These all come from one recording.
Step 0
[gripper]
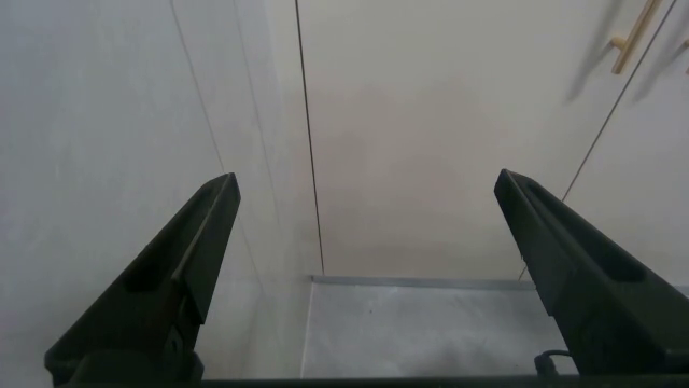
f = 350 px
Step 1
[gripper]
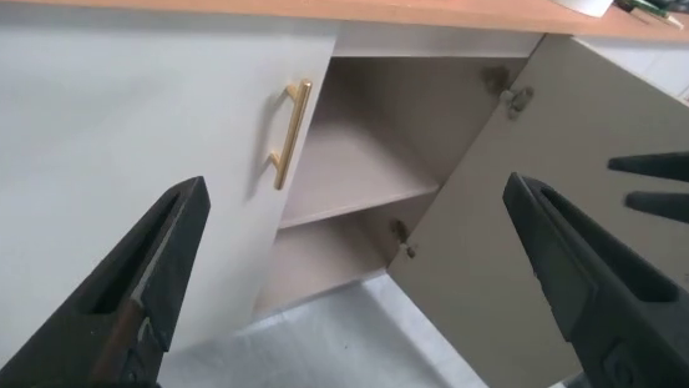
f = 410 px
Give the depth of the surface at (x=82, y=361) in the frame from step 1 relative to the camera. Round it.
About 7 cm
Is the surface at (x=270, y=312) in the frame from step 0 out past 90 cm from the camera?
No
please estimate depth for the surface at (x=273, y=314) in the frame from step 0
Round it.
About 46 cm
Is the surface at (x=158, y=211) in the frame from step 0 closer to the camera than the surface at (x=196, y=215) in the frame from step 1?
No
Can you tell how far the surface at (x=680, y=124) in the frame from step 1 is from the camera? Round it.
About 55 cm
